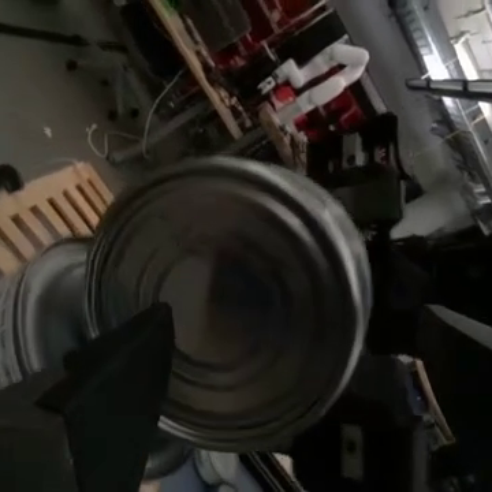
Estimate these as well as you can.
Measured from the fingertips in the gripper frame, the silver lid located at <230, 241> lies 1.8 cm to the left, 1.9 cm up and 1.0 cm forward.
